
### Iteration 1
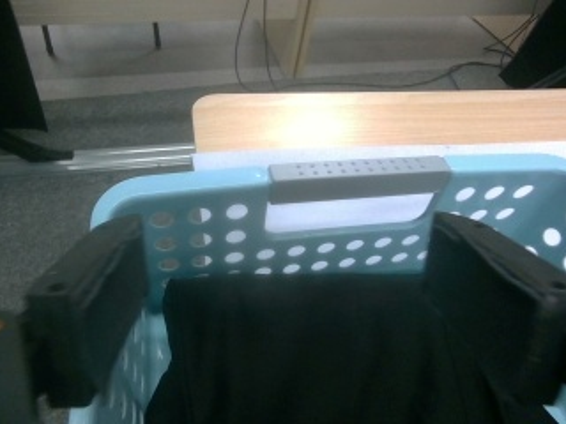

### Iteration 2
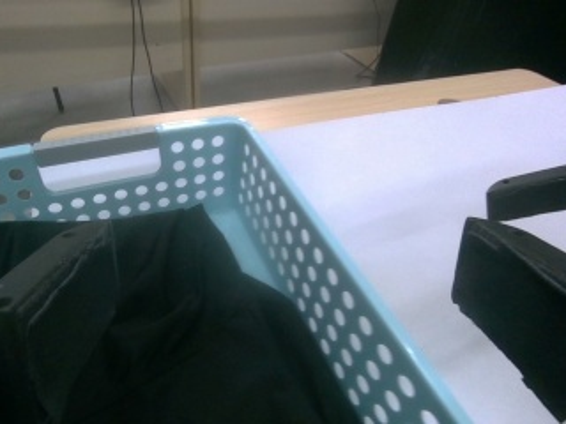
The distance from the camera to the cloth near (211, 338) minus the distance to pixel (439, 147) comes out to -9.2 in.
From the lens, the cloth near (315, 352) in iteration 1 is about 6.2 in away.
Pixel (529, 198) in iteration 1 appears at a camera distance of 7.7 in.
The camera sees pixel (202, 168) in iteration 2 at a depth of 11.4 in.
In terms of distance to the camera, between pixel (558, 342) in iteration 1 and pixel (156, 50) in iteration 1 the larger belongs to pixel (156, 50) in iteration 1.
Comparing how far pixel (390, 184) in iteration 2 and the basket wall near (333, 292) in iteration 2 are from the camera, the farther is pixel (390, 184) in iteration 2.
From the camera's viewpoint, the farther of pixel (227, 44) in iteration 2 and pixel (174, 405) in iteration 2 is pixel (227, 44) in iteration 2.
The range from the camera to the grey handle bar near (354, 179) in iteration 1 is 6.4 in.
